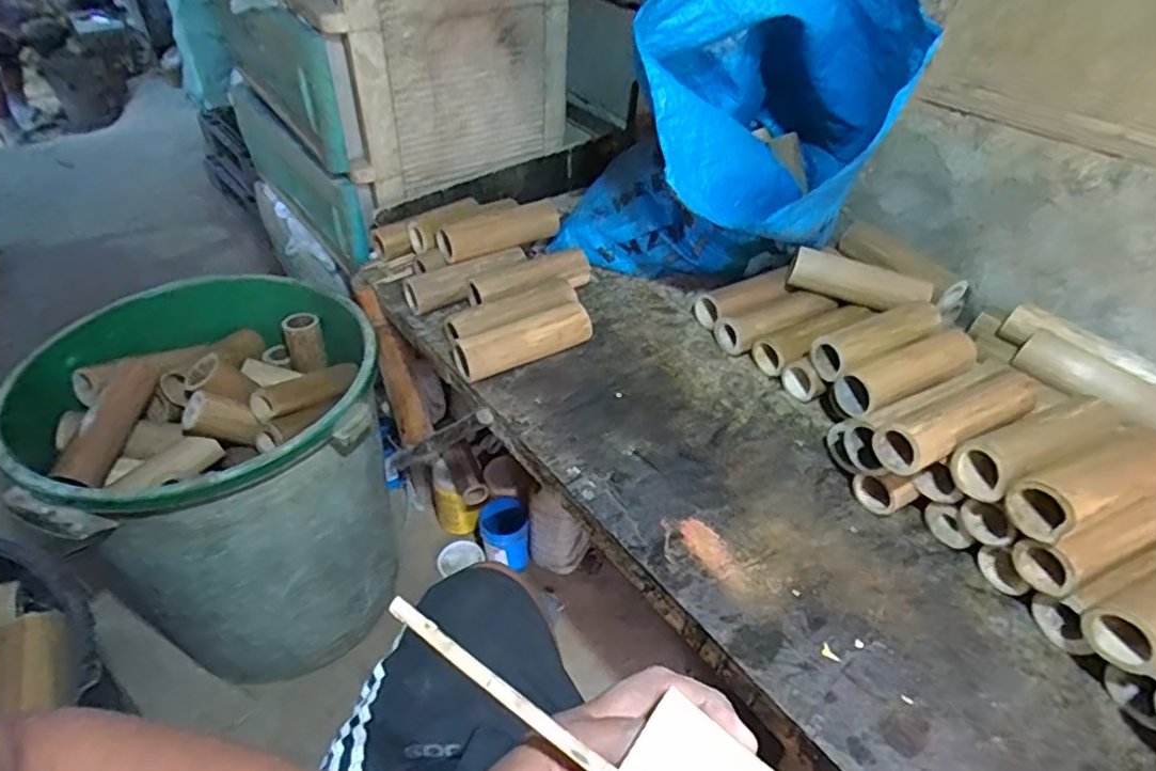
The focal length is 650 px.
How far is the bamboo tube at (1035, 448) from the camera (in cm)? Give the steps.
Edges: (955, 487), (1101, 401)
Physical span ~ 16.1 cm
Span in the image = sqrt((1101 - 955)**2 + (487 - 401)**2) = 169 px
Distance from the camera = focal length * physical span / span in the image = 650 * 16.1 / 169 = 61.9 cm
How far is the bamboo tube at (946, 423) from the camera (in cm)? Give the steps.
Edges: (878, 460), (1037, 380)
Physical span ~ 17.3 cm
Span in the image = sqrt((1037 - 878)**2 + (460 - 380)**2) = 178 px
Distance from the camera = focal length * physical span / span in the image = 650 * 17.3 / 178 = 63.2 cm
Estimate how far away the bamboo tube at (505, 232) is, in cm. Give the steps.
Edges: (438, 247), (560, 214)
Physical span ~ 19.1 cm
Span in the image = sqrt((560 - 438)**2 + (247 - 214)**2) = 126 px
Distance from the camera = focal length * physical span / span in the image = 650 * 19.1 / 126 = 98.5 cm
